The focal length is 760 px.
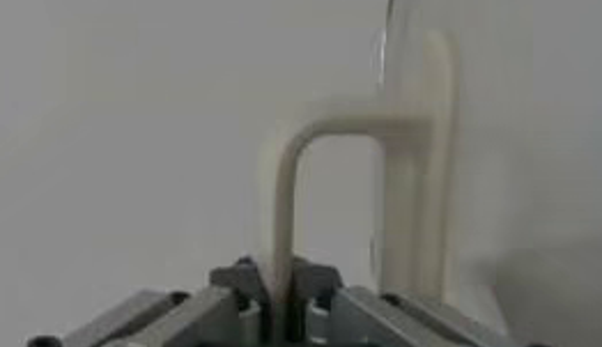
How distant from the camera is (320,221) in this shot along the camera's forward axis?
617 mm

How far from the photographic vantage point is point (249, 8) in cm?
52.9

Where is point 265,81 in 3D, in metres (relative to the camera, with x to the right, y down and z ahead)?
(-0.027, -0.069, 0.558)

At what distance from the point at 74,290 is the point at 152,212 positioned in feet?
0.36

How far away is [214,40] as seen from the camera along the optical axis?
539 mm

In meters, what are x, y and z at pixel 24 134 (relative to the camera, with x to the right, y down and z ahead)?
(-0.218, -0.030, 0.581)

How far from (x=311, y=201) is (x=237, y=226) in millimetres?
64

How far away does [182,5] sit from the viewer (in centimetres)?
52.8

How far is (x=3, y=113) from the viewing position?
0.57 meters

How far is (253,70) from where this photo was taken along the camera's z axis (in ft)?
1.81

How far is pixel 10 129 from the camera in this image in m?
0.58

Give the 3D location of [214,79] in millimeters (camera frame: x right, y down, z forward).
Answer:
(-65, -70, 556)

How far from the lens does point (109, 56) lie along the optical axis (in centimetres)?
54.7

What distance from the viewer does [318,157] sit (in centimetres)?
59.3

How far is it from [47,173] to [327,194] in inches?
8.87
